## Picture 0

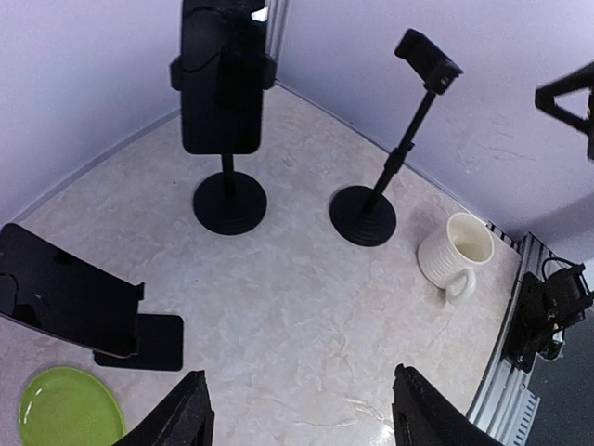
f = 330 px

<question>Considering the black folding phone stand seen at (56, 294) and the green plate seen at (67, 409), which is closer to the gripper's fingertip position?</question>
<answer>black folding phone stand</answer>
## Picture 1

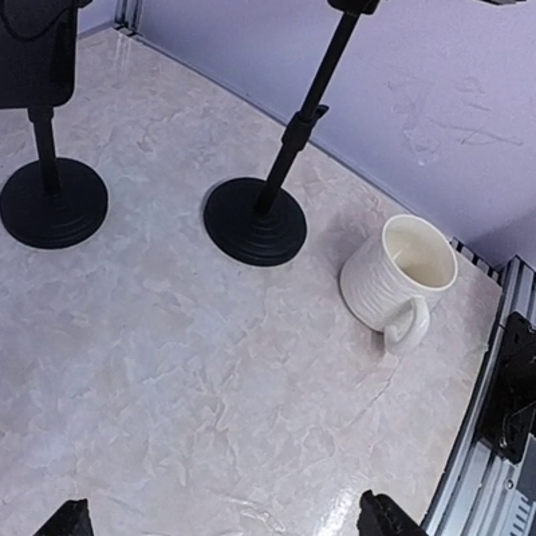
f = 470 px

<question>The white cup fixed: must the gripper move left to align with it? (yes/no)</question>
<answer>no</answer>
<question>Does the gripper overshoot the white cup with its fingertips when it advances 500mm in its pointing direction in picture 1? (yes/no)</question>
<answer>yes</answer>
